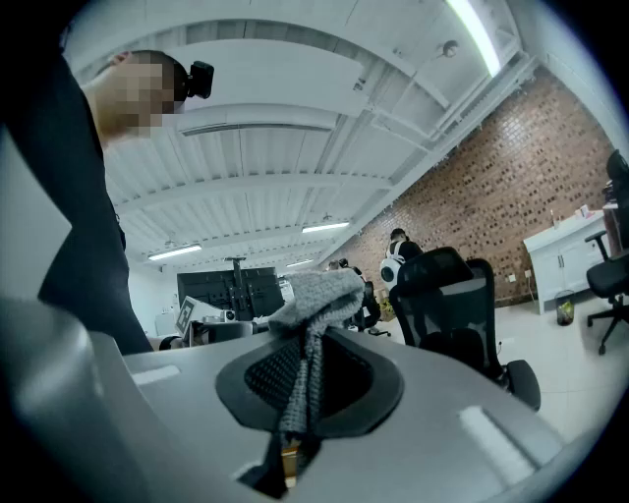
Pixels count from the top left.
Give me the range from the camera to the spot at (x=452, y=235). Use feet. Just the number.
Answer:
6.3
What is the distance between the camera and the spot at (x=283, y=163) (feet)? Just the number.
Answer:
6.2
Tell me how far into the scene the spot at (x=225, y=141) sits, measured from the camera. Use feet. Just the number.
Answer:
4.2
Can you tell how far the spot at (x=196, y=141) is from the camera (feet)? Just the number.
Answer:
3.6
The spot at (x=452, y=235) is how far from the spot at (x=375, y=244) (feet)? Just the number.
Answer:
6.1
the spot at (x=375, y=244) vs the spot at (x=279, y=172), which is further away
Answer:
spot at (x=375, y=244)
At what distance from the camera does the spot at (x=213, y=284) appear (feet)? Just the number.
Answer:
4.6
